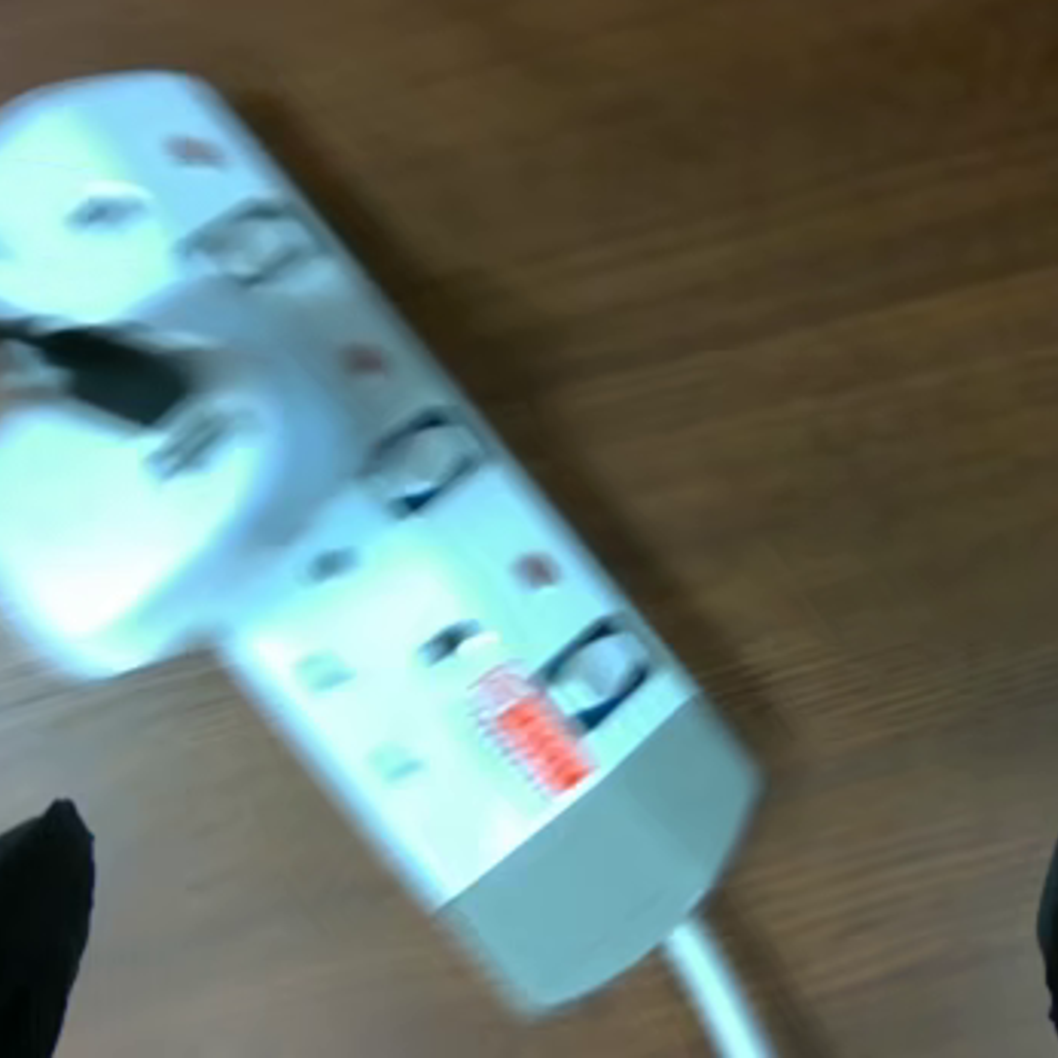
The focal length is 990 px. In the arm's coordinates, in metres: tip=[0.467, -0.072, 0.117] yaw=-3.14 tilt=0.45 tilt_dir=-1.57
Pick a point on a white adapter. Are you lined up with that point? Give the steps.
White adapter: pixel (309, 437)
Spot straight below the gripper: (567, 694)
Error right in the picture ≈ -0.043 m
Error up in the picture ≈ 0.048 m
Picture right, in the arm's axes = (cos(yaw), sin(yaw)) = (cos(-3.14), sin(-3.14)) = (-1.000, -0.002)
Picture up, in the arm's axes = (-sin(yaw), cos(yaw)) = (0.002, -1.000)
Move = error right × picture right + error up × picture up = -0.043 × (-1.000, -0.002) + 0.048 × (0.002, -1.000) = (0.043, -0.048) m
Target = tip + move = (0.467, -0.072) + (0.043, -0.048) = (0.510, -0.120) m
Length of the move = √(0.043² + (-0.048)²) = 0.064 m
Lined up (within 0.02 m)? 0.064 ≥ 0.02, so no
